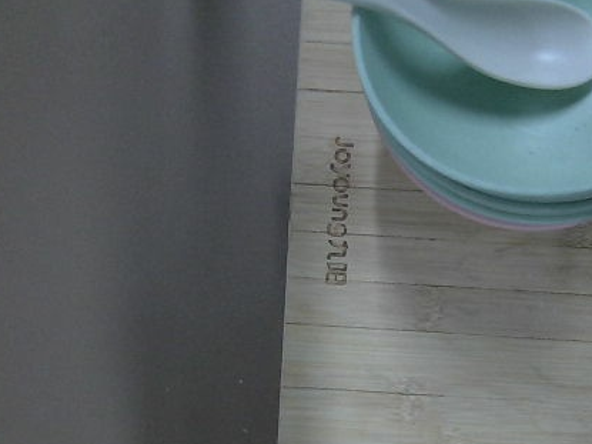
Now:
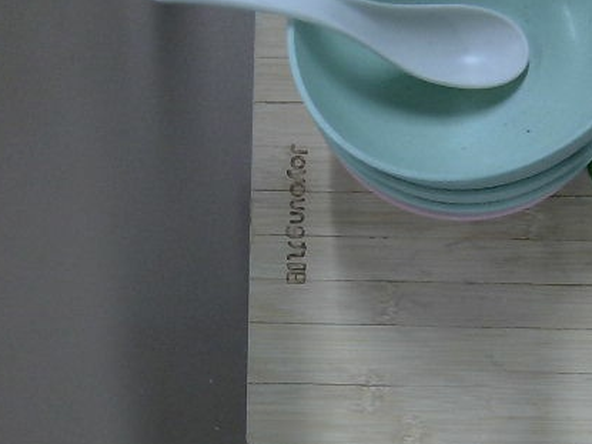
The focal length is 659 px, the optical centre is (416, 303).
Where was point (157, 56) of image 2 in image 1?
[195, 34]
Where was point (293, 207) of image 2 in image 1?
[335, 203]
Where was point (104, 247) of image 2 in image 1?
[133, 237]
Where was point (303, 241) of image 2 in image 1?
[344, 240]
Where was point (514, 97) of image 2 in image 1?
[588, 100]
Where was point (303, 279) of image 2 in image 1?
[343, 279]
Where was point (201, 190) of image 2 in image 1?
[238, 180]
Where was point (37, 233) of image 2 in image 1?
[63, 219]
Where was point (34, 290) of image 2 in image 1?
[58, 279]
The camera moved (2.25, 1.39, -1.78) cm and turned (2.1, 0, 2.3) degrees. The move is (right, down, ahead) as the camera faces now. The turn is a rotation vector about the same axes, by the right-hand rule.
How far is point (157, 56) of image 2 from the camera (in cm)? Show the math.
Same point in image 1: (195, 34)
Lens distortion: small
Without the rotation = (195, 34) rotated by (-2.1, 0, -2.3) degrees = (188, 71)
Disparity in x = 188 - 157 = 31 px
Pixels from centre = 188 - 416 = -228 px
Depth = (focal length * move right - pixels from centre * move ahead) / disparity = (659 * 2.25 - (-228) * (-1.78)) / 31 = (1482.75 - 405.84) / 31 = 1076.91 / 31 = 34.7 cm
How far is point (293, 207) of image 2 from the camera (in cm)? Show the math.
Same point in image 1: (335, 203)
Lens distortion: small
Without the rotation = (335, 203) rotated by (-2.1, 0, -2.3) degrees = (332, 231)
Disparity in x = 332 - 293 = 39 px
Pixels from centre = 332 - 416 = -84 px
Depth = (focal length * move right - pixels from centre * move ahead) / disparity = (659 * 2.25 - (-84) * (-1.78)) / 39 = (1482.75 - 149.52) / 39 = 1333.23 / 39 = 34.2 cm
